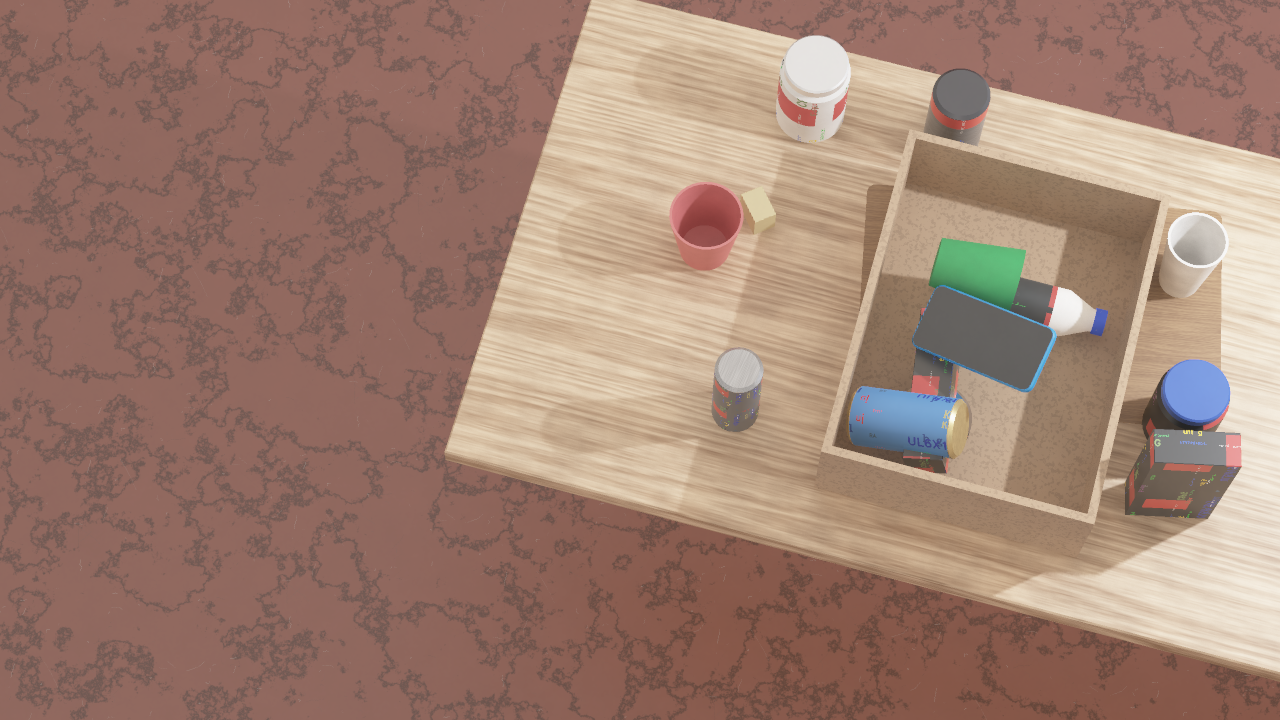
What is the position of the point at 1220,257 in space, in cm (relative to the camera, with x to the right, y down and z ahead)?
(64.4, -11.4, 293.3)

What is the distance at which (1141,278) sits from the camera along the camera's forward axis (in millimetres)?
2932

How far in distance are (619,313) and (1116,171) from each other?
60.8 cm

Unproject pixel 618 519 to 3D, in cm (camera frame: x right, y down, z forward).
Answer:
(-3.0, 22.3, 369.4)

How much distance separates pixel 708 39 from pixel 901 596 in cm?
91.1

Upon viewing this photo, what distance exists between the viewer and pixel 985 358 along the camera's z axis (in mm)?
2871

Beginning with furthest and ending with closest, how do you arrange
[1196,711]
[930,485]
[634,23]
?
[1196,711]
[634,23]
[930,485]

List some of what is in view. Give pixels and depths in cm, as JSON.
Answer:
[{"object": "jar", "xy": [813, 89], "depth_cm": 298.8}, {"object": "phone", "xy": [984, 338], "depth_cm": 287.7}]

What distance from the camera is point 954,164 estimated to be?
300.7 centimetres

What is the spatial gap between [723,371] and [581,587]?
0.872 meters

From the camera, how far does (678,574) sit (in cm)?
366.5

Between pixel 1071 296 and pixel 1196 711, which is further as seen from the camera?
pixel 1196 711

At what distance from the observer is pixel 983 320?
9.459ft

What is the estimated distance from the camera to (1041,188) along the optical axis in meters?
3.001

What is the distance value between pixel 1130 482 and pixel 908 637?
0.778 metres

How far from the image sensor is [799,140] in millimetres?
3099

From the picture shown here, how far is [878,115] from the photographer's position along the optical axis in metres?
3.120

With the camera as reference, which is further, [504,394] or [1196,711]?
[1196,711]
